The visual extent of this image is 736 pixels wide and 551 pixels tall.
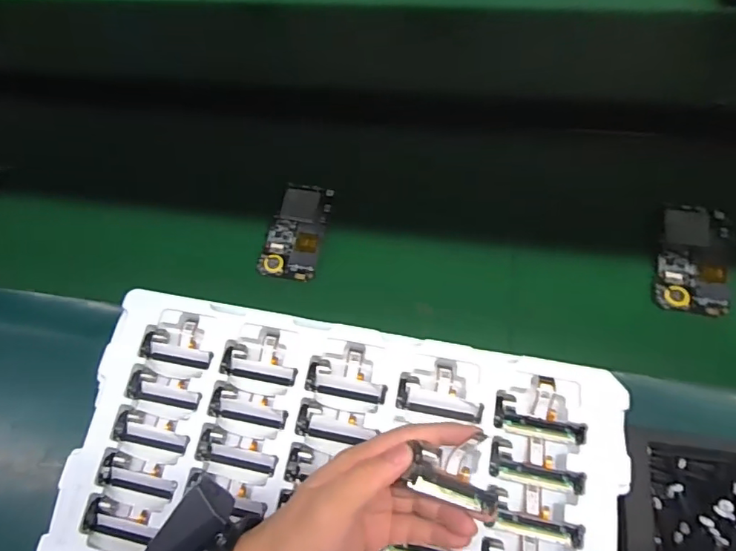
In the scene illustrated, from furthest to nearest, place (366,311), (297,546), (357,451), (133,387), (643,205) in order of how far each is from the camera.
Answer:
(643,205) > (366,311) > (133,387) > (357,451) > (297,546)

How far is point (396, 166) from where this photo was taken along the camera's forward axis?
0.68 metres

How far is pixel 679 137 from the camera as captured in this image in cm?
67.0

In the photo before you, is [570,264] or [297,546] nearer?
[297,546]

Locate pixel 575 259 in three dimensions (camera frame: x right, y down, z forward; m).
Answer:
(0.211, -0.012, 0.600)

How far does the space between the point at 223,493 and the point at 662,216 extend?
535 mm

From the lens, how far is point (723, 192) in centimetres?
62.1

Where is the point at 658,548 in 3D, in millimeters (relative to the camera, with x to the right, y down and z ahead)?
(225, 220, 441)

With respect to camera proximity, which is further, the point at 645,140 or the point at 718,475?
the point at 645,140

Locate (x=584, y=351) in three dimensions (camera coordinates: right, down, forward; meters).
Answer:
(0.206, 0.080, 0.552)

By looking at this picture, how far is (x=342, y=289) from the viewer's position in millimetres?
567

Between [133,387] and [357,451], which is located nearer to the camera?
[357,451]

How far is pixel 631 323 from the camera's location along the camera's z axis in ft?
1.85

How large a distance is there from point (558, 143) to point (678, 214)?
149 millimetres

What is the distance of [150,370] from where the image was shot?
0.44m

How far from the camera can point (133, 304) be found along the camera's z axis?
45.0 cm

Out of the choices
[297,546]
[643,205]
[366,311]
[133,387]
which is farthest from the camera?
[643,205]

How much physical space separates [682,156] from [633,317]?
206 mm

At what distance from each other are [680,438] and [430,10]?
618 millimetres

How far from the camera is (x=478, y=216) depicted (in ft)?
2.06

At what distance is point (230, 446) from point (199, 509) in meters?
0.12

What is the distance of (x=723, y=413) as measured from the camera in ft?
1.69

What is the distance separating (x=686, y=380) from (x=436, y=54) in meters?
0.54
